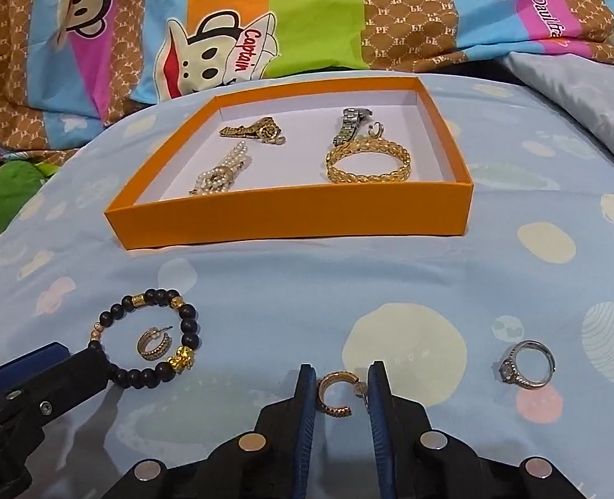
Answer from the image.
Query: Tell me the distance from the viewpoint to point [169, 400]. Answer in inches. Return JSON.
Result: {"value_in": 5.0}
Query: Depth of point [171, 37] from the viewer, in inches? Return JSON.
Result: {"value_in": 18.6}
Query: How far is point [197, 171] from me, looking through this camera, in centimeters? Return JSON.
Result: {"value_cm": 26.9}
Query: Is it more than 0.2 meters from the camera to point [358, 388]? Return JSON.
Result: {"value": false}
